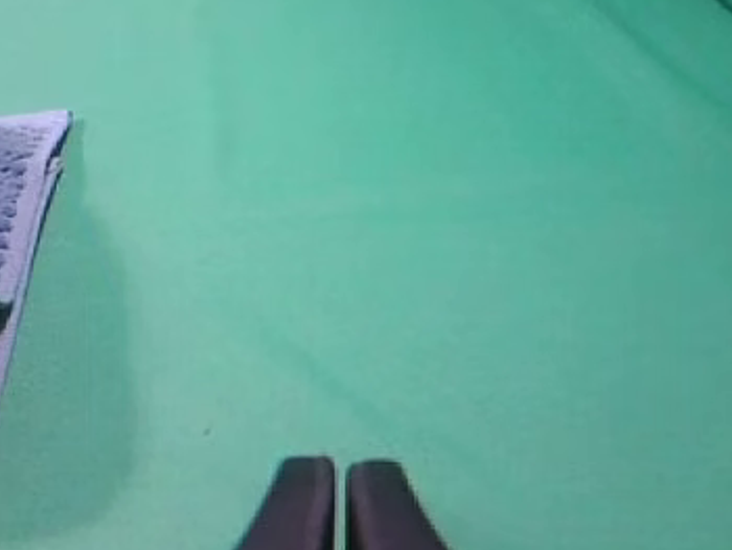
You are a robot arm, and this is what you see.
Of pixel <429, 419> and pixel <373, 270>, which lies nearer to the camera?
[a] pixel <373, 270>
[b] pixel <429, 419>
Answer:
b
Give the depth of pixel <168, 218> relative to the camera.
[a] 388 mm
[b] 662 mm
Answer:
a
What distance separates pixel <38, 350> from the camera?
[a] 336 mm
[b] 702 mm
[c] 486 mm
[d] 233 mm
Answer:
a
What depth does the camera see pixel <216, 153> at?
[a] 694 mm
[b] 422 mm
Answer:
b
